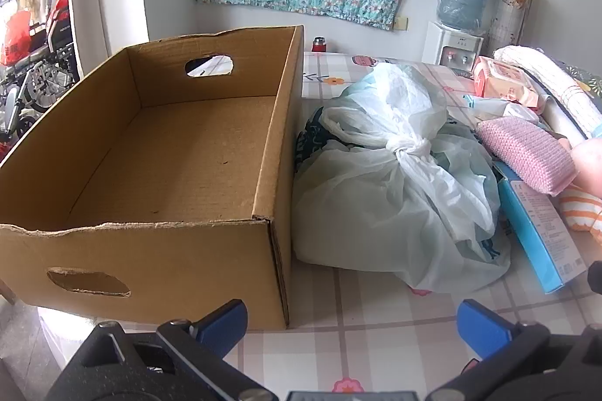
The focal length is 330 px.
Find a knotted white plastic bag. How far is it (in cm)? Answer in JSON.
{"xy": [393, 200], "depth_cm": 23.9}
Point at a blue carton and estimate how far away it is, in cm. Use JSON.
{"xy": [537, 230], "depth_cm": 26.0}
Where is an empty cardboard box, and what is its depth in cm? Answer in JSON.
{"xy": [175, 173], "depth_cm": 33.9}
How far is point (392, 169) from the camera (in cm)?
24.3
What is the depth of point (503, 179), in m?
0.28
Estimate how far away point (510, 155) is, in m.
0.28
